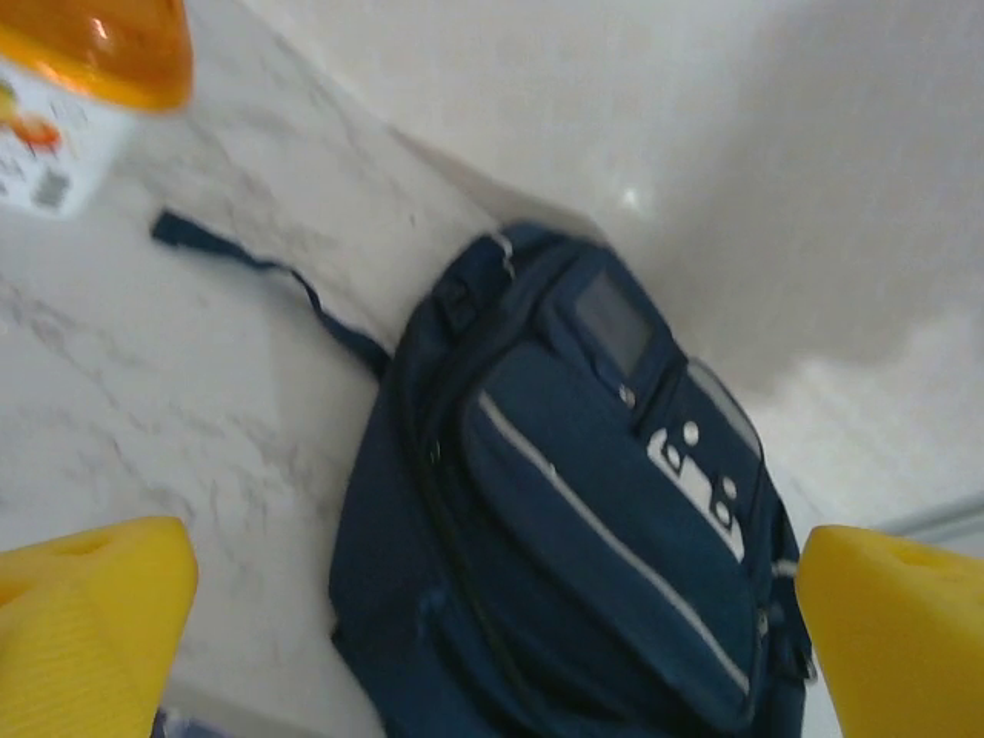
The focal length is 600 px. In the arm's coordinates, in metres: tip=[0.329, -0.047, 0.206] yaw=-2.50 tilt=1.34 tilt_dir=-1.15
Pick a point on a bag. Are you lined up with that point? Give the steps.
Bag: pixel (585, 508)
Where the gripper would land, going straight down: (113, 732)
Offset right in the picture ≈ 0.185 m
Offset up in the picture ≈ 0.129 m
Picture right, in the arm's axes = (cos(yaw), sin(yaw)) = (cos(-2.50), sin(-2.50)) = (-0.801, -0.598)
Picture up, in the arm's axes = (-sin(yaw), cos(yaw)) = (0.598, -0.801)
Move = offset right * picture right + offset up * picture up = 0.185 * (-0.801, -0.598) + 0.129 * (0.598, -0.801) = (-0.071, -0.214) m
Goal = tip + move = (0.329, -0.047) + (-0.071, -0.214) = (0.258, -0.261) m
Distance to move = sqrt((-0.071)^2 + (-0.214)^2) = 0.225 m
Lined up (within 0.02 m)? 0.225 >= 0.02, so no
